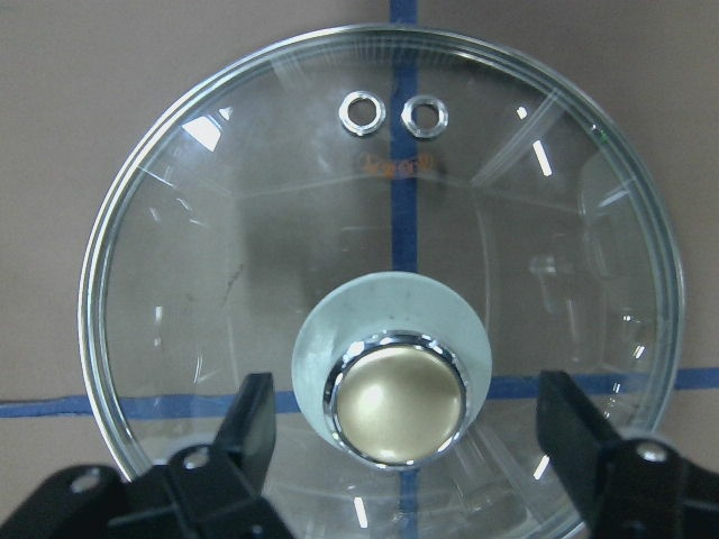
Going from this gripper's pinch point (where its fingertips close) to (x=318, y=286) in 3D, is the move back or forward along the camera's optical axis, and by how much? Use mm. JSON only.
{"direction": "forward", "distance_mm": 54}

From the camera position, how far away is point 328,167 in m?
0.20

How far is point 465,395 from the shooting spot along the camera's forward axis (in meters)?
0.15

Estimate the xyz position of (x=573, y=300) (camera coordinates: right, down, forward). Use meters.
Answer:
(0.086, 0.014, 0.220)

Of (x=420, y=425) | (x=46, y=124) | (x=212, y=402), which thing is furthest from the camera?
(x=212, y=402)

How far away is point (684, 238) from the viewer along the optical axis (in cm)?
21.7

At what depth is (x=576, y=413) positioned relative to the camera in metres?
0.12

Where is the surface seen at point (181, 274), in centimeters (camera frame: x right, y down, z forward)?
(-7.5, 0.3, 20.9)

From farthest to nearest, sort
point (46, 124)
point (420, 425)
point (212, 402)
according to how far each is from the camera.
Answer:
point (212, 402) → point (46, 124) → point (420, 425)

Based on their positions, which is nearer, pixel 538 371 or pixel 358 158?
pixel 358 158

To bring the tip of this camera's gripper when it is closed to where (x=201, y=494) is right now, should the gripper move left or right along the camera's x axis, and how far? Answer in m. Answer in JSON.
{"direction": "left", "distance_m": 0.041}

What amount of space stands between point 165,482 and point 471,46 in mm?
176

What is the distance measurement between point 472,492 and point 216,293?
0.14m

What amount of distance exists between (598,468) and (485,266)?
0.11 meters

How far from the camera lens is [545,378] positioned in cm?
14.5

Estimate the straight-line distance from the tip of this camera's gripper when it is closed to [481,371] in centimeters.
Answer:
2.7

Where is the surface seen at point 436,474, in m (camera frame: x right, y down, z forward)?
(0.030, 0.092, 0.233)

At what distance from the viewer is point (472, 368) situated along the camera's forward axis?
0.541 ft

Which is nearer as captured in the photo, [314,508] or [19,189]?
[19,189]

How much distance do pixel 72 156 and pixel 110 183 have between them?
1.7 cm

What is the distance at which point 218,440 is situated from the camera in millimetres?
112

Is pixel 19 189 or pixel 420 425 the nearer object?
pixel 420 425

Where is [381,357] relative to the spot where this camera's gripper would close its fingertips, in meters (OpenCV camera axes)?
(-0.008, -0.013, -0.010)

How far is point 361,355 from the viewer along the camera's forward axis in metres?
0.15

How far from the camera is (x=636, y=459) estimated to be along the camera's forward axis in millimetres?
101

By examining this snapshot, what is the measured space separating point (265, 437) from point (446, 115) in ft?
0.44

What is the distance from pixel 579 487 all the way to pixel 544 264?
0.367ft
